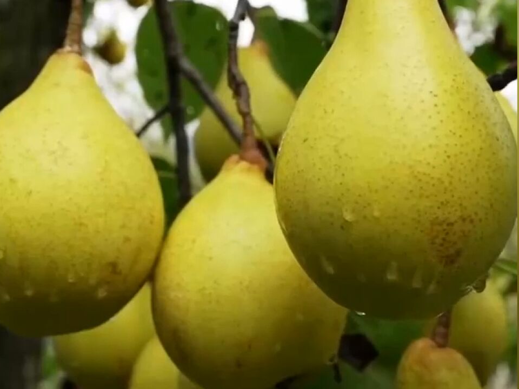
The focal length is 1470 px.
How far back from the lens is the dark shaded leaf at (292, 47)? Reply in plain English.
The estimated depth of the dark shaded leaf at (292, 47) from the camera is 78.7 cm.
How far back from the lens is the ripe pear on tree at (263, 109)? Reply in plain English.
The estimated depth of the ripe pear on tree at (263, 109) from the camera is 71.9 cm.
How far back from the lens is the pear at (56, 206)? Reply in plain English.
The estimated depth of the pear at (56, 206) from the camera is 55.7 cm.
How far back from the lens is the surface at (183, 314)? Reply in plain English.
The estimated depth of the surface at (183, 314) from the camera is 57.8 cm.
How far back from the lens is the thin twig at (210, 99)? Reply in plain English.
The estimated depth of the thin twig at (210, 99) from the camera is 64.2 cm.
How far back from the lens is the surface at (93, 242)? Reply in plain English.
The estimated depth of the surface at (93, 242) from the camera is 56.4 cm.
